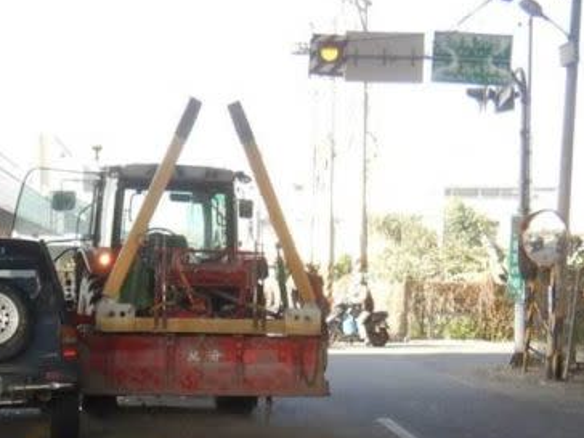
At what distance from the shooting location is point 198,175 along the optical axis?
543 inches

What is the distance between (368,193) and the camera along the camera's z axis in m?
37.5

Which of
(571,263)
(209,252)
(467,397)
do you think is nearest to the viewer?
(209,252)

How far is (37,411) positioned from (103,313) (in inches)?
144

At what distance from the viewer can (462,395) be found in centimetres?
1777

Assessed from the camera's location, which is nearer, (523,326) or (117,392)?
(117,392)

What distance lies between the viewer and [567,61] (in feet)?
68.0

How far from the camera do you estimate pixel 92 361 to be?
34.9 feet

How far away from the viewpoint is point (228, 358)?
10.7m

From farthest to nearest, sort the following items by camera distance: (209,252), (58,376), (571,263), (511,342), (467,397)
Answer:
(511,342), (571,263), (467,397), (209,252), (58,376)

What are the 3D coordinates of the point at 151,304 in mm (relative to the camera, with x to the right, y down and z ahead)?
(-1463, 888, 11657)

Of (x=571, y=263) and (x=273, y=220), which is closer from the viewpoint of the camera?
(x=273, y=220)

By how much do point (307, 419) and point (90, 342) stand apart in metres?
3.99

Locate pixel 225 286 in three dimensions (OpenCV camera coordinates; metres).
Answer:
(-0.71, 0.72, 12.05)

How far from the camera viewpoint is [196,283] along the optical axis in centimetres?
1195

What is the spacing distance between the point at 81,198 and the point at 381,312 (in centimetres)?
2041

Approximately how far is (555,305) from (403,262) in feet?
76.1

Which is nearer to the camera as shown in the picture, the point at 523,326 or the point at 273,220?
the point at 273,220

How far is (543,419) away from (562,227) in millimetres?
6507

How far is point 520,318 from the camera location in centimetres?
2342

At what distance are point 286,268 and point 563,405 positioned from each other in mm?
6361

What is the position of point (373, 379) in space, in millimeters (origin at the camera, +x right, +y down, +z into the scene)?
(1435, 2870, 20246)

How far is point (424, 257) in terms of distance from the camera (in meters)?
45.1
